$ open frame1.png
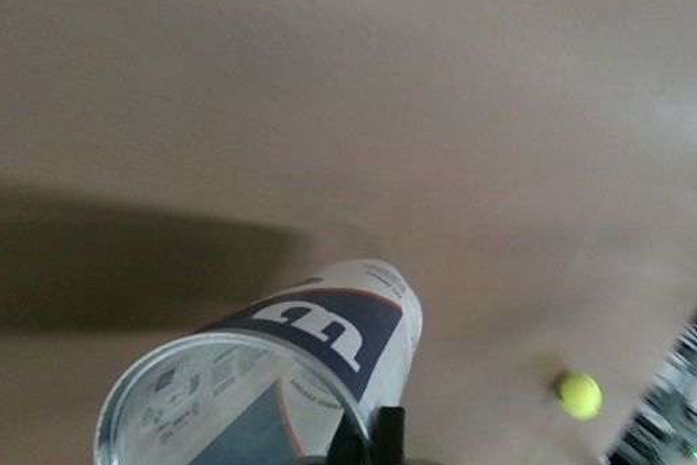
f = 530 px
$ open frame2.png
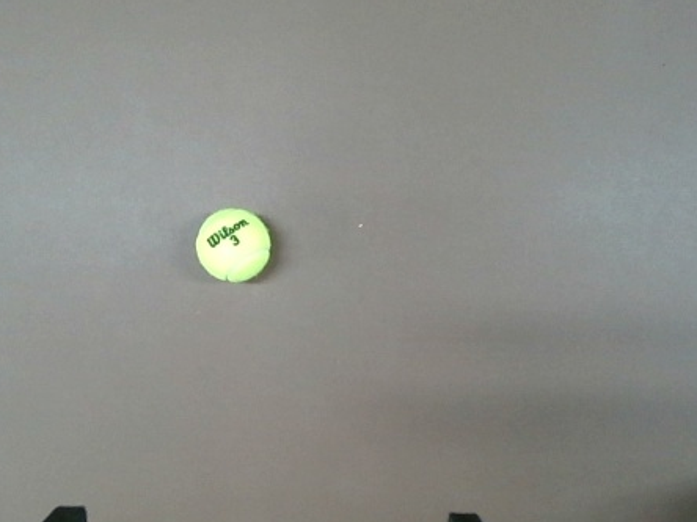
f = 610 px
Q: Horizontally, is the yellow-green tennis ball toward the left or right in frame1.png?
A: Right.
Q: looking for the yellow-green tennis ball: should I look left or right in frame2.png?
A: Left.
